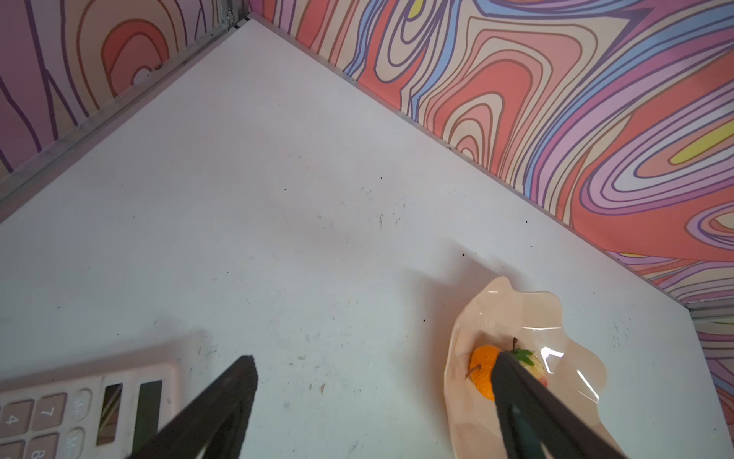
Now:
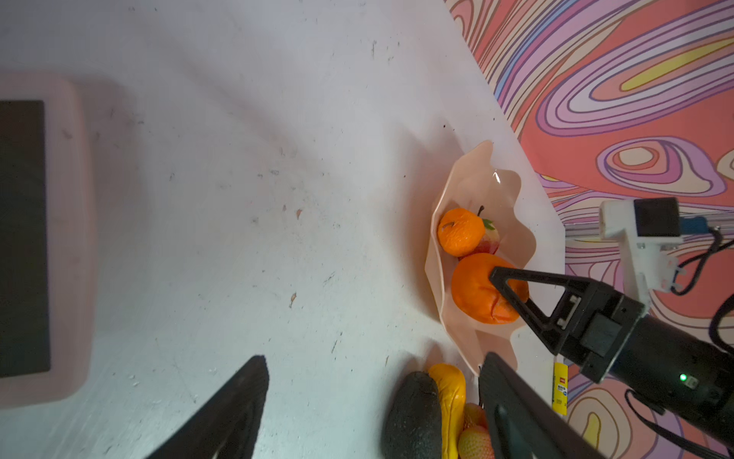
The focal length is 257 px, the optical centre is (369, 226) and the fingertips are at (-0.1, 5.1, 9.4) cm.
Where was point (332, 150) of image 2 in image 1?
[349, 321]
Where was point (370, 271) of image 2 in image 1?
[396, 431]
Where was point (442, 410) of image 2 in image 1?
out of view
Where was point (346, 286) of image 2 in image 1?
[371, 455]
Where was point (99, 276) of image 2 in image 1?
out of view
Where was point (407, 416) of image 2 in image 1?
out of view
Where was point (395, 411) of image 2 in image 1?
out of view
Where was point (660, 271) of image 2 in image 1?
out of view
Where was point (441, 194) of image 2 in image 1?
[451, 339]
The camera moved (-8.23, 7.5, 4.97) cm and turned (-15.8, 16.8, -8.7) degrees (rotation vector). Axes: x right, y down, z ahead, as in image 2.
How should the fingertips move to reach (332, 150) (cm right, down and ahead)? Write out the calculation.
Match in image 1: (349, 321)
Lens distortion: small, but non-square pixels can throw off triangulation
Estimated depth ≈ 23.7 cm
Right of the camera ≈ -3.4 cm
Down from the camera ≈ -6.5 cm
Offset = (right, down, depth) − fingertips = (-3.4, -6.5, 23.7) − (-0.1, 5.1, 9.4) = (-3.3, -11.6, 14.3) cm
Between the fingers? no
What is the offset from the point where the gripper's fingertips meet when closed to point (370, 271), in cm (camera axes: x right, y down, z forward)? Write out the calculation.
Match in image 1: (396, 431)
Lens distortion: small
Corrected for the turn = (396, 431) rotated by (15.8, -16.8, 8.7) degrees = (299, 334)
Disparity in x = 299 − 370 = -71 px
Pixels from centre = 299 − 369 = -70 px
Depth = (focal length × move right − pixels from centre × move ahead) / disparity = (257 × (-8.23) − (-70) × 4.97) / (-71) = (-2115.11 − (-347.9)) / (-71) = -1767.21 / (-71) = 24.9 cm
Right of the camera ≈ 0.2 cm
Down from the camera ≈ 4.1 cm
Offset = (right, down, depth) − fingertips = (0.2, 4.1, 24.9) − (-0.1, 5.1, 9.4) = (0.3, -1.0, 15.5) cm
Between the fingers? no
